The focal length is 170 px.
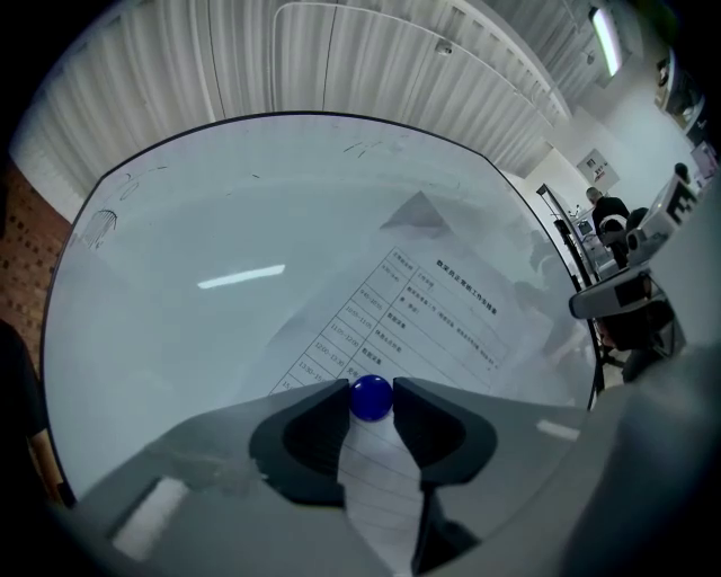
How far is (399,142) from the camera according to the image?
24.5cm

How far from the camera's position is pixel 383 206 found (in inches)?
6.51

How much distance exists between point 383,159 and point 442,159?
168mm

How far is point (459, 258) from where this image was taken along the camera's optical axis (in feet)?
0.582

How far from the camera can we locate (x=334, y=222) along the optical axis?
0.470ft

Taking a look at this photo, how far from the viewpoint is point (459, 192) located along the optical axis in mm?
236

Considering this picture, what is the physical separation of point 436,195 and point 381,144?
0.409ft

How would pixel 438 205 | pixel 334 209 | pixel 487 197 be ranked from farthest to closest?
1. pixel 487 197
2. pixel 438 205
3. pixel 334 209

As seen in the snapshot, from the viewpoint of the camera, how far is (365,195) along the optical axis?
16.3 cm

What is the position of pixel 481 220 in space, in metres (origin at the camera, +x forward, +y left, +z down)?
(0.225, -0.189, -0.112)

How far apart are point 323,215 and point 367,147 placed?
163mm

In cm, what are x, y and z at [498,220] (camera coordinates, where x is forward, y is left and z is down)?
(25.0, -25.1, -13.0)

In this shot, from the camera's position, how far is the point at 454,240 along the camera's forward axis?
0.607 feet

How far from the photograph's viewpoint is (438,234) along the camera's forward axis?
0.591ft

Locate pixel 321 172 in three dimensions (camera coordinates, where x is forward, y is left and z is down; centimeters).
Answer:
(16.1, 4.4, -12.9)

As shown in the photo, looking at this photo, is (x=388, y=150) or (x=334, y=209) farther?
(x=388, y=150)

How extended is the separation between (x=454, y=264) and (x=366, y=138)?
0.239m

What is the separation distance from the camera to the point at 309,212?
14.0cm

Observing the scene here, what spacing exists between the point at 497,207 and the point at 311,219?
1.186ft

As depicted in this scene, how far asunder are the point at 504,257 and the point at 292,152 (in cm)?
32.5

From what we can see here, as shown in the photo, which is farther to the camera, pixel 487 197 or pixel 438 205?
pixel 487 197

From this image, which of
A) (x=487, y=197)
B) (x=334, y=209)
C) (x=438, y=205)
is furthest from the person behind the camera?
(x=487, y=197)
